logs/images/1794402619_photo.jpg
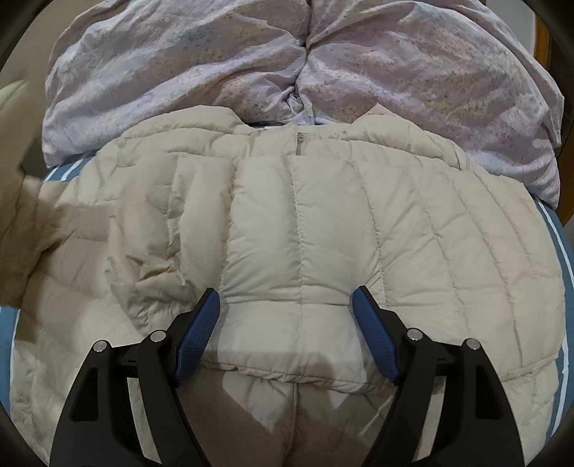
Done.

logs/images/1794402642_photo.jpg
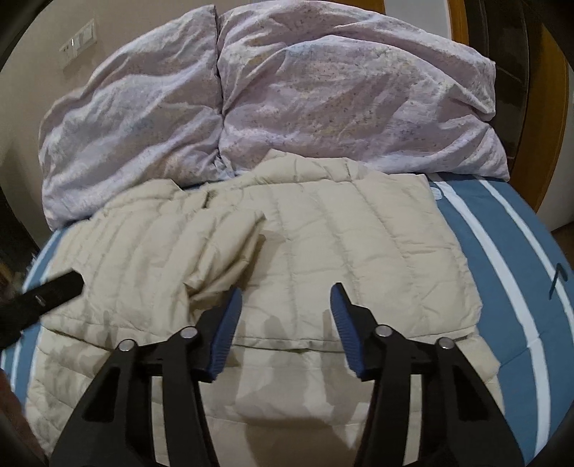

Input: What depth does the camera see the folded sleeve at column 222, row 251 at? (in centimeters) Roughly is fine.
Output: 17 centimetres
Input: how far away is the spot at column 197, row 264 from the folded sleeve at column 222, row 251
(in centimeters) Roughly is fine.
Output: 2 centimetres
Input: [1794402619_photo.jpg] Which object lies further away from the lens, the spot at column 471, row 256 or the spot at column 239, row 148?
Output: the spot at column 239, row 148
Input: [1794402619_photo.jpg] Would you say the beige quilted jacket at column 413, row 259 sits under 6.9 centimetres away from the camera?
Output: no
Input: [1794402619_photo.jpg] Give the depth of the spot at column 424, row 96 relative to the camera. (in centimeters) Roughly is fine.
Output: 19 centimetres
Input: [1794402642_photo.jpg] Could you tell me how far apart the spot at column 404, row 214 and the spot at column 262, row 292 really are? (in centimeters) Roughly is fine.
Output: 14 centimetres
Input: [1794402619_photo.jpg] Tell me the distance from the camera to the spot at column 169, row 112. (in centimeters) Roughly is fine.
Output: 23 centimetres
